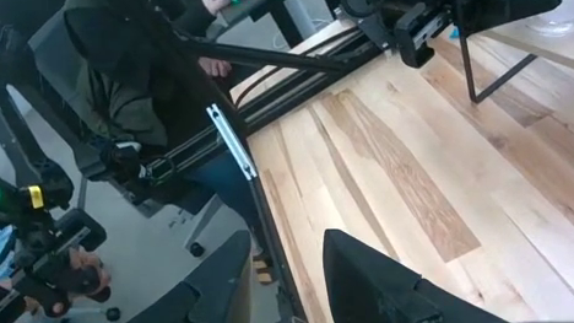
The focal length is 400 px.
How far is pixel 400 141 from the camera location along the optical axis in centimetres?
62.5

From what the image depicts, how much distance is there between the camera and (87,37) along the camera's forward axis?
3.564 feet

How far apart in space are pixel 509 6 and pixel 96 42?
105.2 cm

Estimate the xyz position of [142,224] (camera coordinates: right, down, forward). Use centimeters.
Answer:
(-80.9, 35.1, 215.9)

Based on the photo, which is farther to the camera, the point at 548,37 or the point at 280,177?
the point at 280,177

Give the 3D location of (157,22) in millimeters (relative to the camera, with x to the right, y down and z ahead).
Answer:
(-201, -214, 605)

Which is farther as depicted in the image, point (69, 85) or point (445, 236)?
point (69, 85)

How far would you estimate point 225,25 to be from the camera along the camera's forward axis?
3.454ft

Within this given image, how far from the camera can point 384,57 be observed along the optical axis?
2.464 ft

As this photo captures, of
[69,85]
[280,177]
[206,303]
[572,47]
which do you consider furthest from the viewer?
[69,85]

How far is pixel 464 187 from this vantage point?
21.07 inches

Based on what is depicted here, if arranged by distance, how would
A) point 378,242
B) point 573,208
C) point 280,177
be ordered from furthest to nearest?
point 280,177
point 378,242
point 573,208

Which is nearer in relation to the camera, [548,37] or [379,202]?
[548,37]

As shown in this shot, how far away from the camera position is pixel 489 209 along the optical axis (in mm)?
504

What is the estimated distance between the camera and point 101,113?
1309 mm

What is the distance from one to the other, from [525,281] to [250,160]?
17.86 inches

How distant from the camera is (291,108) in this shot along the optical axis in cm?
78.5

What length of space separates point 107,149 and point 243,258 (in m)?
0.757

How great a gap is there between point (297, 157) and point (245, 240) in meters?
0.608

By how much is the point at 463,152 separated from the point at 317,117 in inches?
10.40

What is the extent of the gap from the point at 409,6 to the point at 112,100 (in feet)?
3.550

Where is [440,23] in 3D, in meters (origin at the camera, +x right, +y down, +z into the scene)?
(0.151, -0.136, 0.414)

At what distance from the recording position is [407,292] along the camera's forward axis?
0.071 meters
